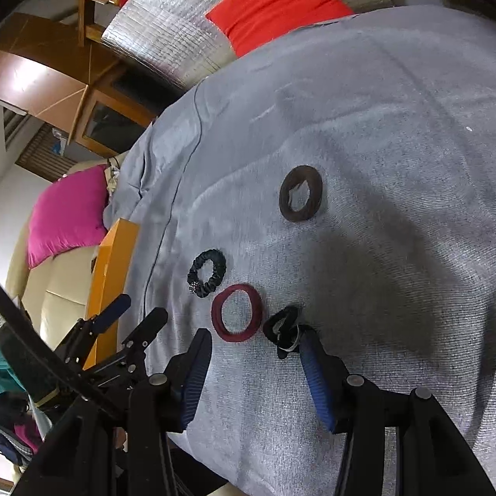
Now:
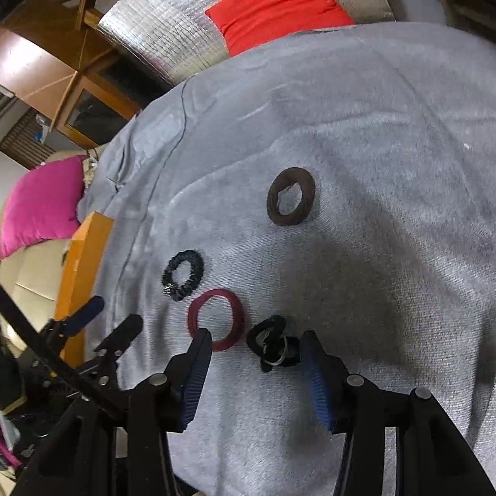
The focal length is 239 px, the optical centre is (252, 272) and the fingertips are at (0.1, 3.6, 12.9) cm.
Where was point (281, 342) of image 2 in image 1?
[294, 330]
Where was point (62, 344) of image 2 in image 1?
[92, 341]
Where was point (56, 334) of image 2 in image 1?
[86, 333]
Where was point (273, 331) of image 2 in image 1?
[287, 321]
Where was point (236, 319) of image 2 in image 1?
[255, 311]
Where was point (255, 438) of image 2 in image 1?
[273, 422]
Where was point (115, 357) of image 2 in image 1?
[142, 348]
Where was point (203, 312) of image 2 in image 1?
[226, 306]
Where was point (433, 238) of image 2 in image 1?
[435, 225]
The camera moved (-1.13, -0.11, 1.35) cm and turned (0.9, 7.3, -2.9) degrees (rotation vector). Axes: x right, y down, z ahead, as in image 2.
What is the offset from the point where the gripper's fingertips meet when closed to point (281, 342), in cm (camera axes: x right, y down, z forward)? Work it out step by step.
Match in image 1: (294, 330)
Lens distortion: small
Corrected for the turn = (294, 330) rotated by (-0.9, -7.3, 2.9) degrees = (260, 334)
Parallax in x = 260 - 281 = -21 px
Pixels from centre = 260 - 252 = 8 px
Depth = (focal length * move right - pixels from centre * move ahead) / parallax = (239 * (-1.13) - 8 * 1.35) / (-21) = (-270.07 - 10.8) / (-21) = -280.87 / (-21) = 13.4 cm
Right of the camera ≈ 1.7 cm
Down from the camera ≈ 4.1 cm
Offset = (right, down, depth) - fingertips = (1.7, 4.1, 13.4) - (0.1, 3.6, 12.9) = (1.6, 0.5, 0.5) cm
Between the fingers? yes
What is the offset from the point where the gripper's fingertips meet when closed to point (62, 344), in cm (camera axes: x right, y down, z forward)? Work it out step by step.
Match in image 1: (92, 341)
Lens distortion: too large to triangulate
Depth by eye ≈ 17.0 cm
Right of the camera ≈ -18.7 cm
Down from the camera ≈ 7.1 cm
Offset = (right, down, depth) - fingertips = (-18.7, 7.1, 17.0) - (0.1, 3.6, 12.9) = (-18.8, 3.5, 4.1) cm
Between the fingers? no
